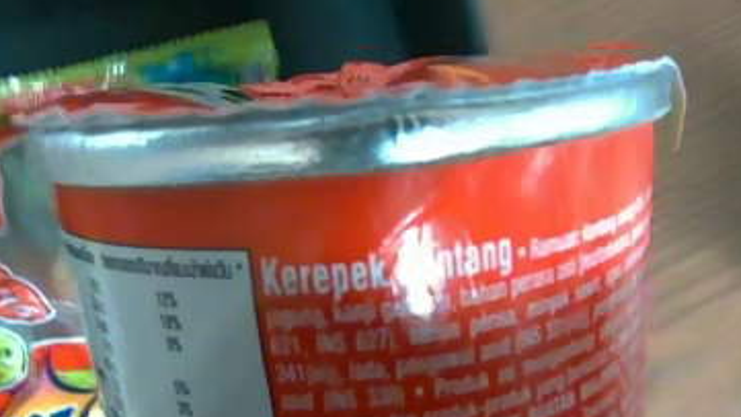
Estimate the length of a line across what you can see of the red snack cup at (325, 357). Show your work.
Actual size: about 5.5 cm
Edge pixels: (93, 357), (643, 357)
Apparent size = 643 - 93 = 550 px
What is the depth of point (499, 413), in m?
0.058
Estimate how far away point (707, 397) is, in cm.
26.1
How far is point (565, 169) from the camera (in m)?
0.056
